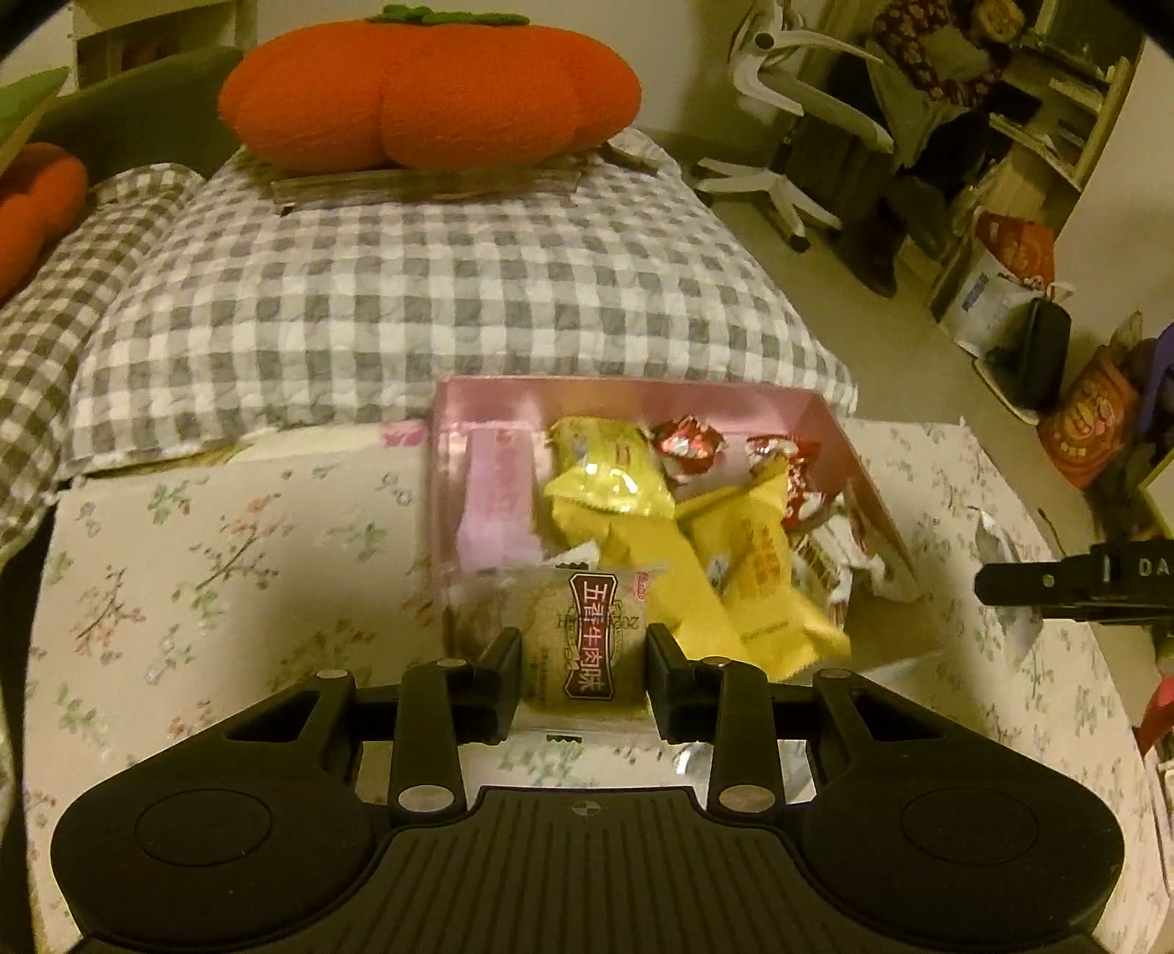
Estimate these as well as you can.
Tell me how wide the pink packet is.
roughly 0.033 metres
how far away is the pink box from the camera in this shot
roughly 0.301 metres
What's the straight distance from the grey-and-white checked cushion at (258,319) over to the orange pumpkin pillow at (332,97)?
roughly 0.162 metres
